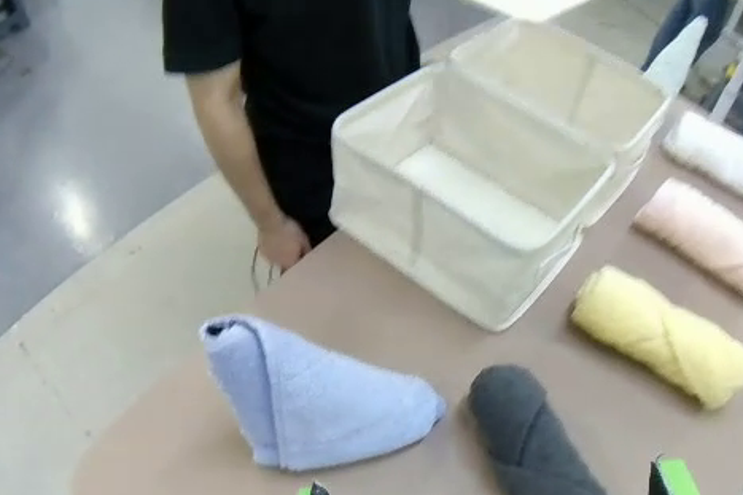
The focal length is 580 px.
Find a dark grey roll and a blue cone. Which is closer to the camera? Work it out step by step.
Dark grey roll: pixel (543, 462), depth ≈ 51.5 cm
Blue cone: pixel (315, 395), depth ≈ 46.4 cm
Comparison: 46.4 < 51.5
Answer: blue cone
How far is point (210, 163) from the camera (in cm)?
201.0
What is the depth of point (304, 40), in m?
0.681
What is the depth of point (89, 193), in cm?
186.2
